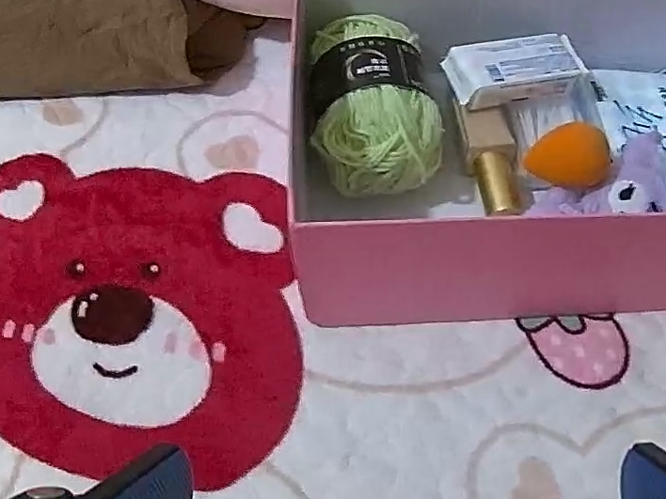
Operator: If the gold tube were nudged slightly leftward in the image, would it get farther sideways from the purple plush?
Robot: Yes.
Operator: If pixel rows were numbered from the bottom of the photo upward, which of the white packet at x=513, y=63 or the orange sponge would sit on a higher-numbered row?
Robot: The white packet.
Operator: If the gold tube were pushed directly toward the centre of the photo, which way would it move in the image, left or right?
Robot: Left.
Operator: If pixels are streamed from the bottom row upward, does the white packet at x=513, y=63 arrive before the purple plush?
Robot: No.
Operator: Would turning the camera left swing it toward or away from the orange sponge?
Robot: Away from.
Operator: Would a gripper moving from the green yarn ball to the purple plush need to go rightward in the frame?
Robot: Yes.
